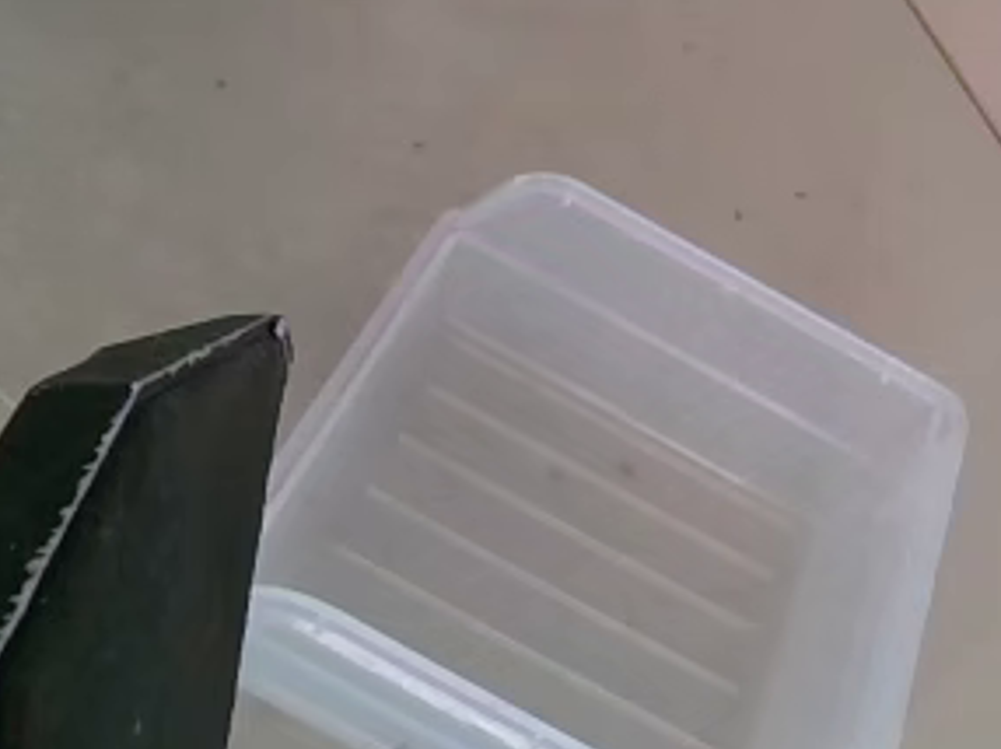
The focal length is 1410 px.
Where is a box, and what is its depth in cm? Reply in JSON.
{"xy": [617, 530], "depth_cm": 28.0}
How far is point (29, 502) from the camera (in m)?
0.07
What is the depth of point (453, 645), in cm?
25.1
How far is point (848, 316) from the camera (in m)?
0.34
